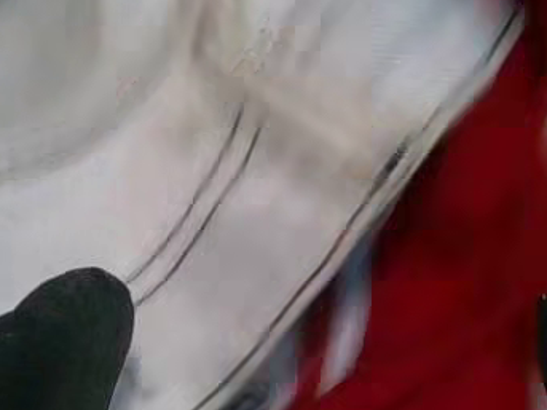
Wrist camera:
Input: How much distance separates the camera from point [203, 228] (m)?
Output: Point [203, 228] is at a depth of 0.141 m.
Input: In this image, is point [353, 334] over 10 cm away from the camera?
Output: Yep
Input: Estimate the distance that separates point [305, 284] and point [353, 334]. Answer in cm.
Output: The Euclidean distance from point [305, 284] to point [353, 334] measures 2.6 cm.
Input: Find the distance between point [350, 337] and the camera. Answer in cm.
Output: Looking through the camera, point [350, 337] is about 16.1 cm away.
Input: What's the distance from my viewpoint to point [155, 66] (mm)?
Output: Point [155, 66] has a depth from the camera of 148 mm.
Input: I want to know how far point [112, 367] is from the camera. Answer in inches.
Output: In this image, the depth of point [112, 367] is roughly 3.7 in.
